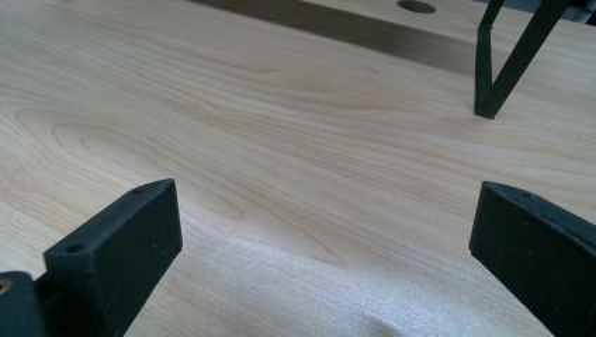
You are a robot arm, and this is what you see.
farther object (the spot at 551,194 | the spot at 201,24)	spot at 201,24
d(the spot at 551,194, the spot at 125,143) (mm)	314
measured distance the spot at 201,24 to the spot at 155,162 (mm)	251
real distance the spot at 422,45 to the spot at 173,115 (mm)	332
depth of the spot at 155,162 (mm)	211
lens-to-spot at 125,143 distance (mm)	221
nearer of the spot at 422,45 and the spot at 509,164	spot at 509,164
